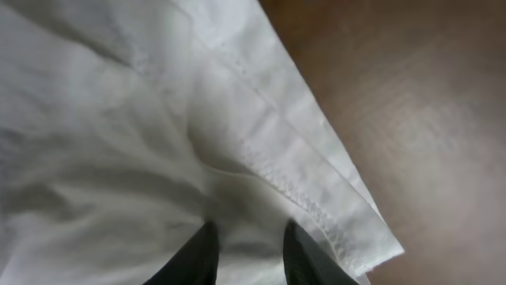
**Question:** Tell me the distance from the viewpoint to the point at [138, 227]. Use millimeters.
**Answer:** about 93 millimeters

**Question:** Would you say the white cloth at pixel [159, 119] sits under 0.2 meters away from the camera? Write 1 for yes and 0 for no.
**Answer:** 1

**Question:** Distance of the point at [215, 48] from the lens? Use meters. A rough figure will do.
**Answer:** about 0.07 meters

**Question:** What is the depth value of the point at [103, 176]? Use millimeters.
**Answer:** about 85 millimeters

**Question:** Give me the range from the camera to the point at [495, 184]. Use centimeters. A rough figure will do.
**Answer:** about 9 centimeters

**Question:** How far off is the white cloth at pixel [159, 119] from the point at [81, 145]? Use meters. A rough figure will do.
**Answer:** about 0.03 meters

